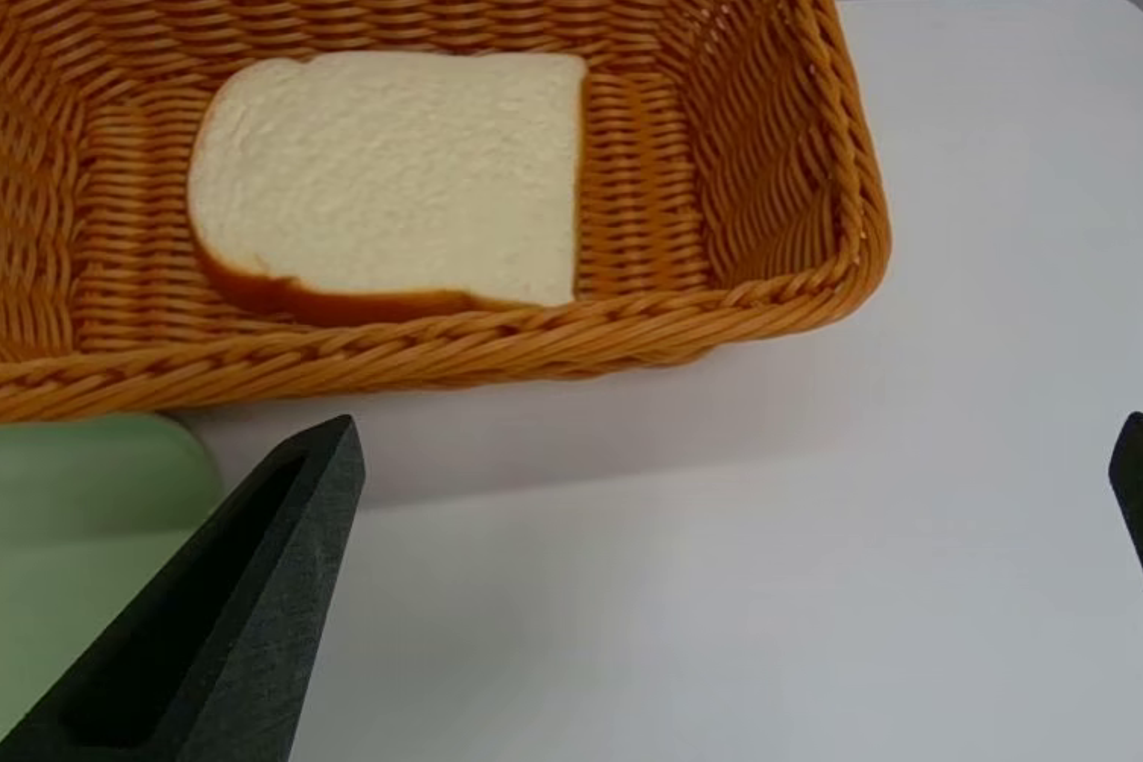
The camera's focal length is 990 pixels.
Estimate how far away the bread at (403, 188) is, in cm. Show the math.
Real size ≈ 12.9 cm
Edge pixels: (189, 186), (576, 190)
Size in the image = √((576 - 189)² + (190 - 186)²) = 387 px
Depth = focal length · real size / size in the image = 990 · 12.9 / 387 = 33.0 cm
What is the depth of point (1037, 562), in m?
0.348
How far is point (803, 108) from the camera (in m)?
0.308
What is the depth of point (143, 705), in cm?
8.2
